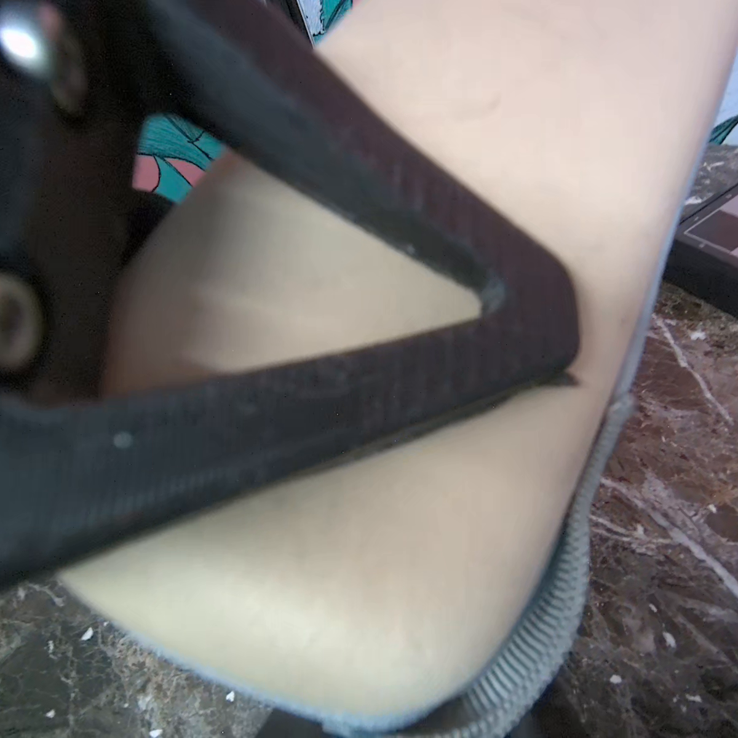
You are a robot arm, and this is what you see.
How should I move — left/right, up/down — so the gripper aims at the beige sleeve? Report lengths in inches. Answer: 0.3 inches to the left, 1.9 inches up
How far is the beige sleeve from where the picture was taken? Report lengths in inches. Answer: 1.8 inches
